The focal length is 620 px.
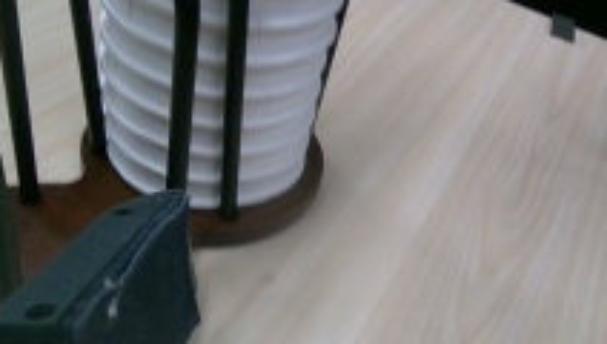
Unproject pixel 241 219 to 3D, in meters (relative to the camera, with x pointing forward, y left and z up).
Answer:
(0.258, 0.024, -0.019)

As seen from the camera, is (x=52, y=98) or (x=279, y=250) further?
(x=52, y=98)

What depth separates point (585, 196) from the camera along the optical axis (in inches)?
13.23

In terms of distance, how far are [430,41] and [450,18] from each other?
0.050m

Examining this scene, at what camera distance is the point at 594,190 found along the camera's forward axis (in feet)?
1.119

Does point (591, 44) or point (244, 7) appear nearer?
point (244, 7)

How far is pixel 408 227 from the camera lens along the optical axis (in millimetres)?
289

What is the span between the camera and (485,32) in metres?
0.477

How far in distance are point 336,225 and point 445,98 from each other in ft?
0.478

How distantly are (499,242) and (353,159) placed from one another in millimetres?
85

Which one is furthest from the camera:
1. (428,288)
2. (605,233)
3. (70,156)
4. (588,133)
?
(588,133)

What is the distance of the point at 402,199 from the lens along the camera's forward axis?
1.002 ft

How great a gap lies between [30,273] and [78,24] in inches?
3.53

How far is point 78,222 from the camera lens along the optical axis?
24.3cm

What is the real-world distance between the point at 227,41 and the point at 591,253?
8.25 inches

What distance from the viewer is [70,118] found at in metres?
0.306

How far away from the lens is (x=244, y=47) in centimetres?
20.5

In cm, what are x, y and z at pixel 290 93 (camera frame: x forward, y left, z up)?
(23.6, 0.4, 2.9)

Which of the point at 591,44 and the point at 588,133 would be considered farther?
the point at 591,44

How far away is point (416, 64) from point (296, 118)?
18.8 cm

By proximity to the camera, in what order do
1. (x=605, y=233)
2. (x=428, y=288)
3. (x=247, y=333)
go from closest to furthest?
(x=247, y=333) → (x=428, y=288) → (x=605, y=233)

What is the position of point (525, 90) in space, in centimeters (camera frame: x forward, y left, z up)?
(41.7, -15.4, 5.6)

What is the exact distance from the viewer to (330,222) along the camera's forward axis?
0.283 metres
